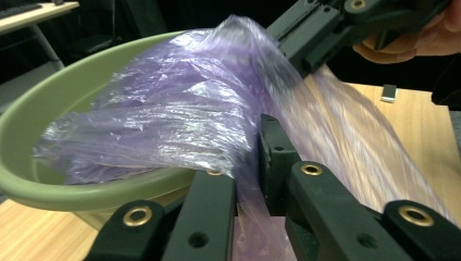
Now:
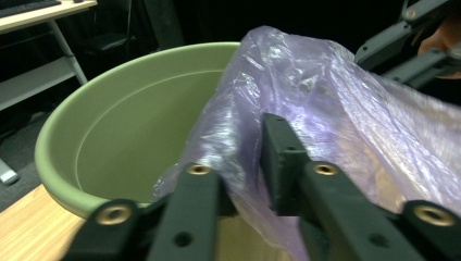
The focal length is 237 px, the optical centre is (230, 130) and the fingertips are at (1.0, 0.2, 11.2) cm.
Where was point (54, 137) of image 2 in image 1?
[9, 132]
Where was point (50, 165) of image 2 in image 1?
[1, 164]
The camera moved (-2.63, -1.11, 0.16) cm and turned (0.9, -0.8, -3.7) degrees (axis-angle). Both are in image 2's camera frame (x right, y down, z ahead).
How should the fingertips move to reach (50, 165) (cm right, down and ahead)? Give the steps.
Same point in image 1: (1, 164)
Lens distortion: small
Corrected for the turn = (1, 164) rotated by (-0.9, 0.8, 3.7) degrees = (5, 153)
Shift in x = 5 - 50 = -45 px
Pixels from centre = 5 - 230 = -225 px
Depth = (focal length · move right - pixels from centre · move ahead) / shift = (237 · (-2.63) - (-225) · 0.16) / (-45) = (-623.31 - (-36)) / (-45) = -587.31 / (-45) = 13.1 cm
Right of the camera ≈ -10.1 cm
Down from the camera ≈ 2.0 cm
From the fingertips = (right, down, depth) - fingertips = (-10.1, 2.0, 13.1) - (1.0, 0.2, 11.2) = (-11.1, 1.8, 1.9) cm
Is that point where the fingertips would close? no
